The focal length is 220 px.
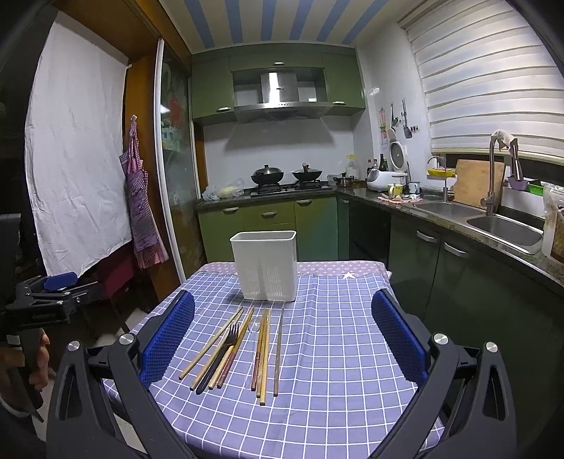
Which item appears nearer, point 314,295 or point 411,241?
point 314,295

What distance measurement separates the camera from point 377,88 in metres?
1.658

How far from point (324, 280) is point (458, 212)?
31.93 inches

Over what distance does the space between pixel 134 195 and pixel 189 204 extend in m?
0.626

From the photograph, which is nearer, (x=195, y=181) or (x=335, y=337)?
(x=335, y=337)

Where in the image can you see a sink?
(503,225)

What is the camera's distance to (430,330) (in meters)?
0.733

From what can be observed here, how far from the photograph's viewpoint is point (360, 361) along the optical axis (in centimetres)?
29.6

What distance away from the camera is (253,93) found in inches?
81.84

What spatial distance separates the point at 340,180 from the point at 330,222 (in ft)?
1.477

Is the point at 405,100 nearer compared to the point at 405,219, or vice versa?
the point at 405,219

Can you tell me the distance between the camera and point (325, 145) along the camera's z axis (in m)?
2.300

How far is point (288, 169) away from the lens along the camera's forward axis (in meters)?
2.331

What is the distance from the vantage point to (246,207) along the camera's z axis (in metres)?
1.888

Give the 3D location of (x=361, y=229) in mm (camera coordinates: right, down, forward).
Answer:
(586, -28, 1499)

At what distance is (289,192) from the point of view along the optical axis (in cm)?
193.8

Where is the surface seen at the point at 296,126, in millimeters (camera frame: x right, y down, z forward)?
(188, -1191, 2215)

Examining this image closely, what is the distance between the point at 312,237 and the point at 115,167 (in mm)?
1737
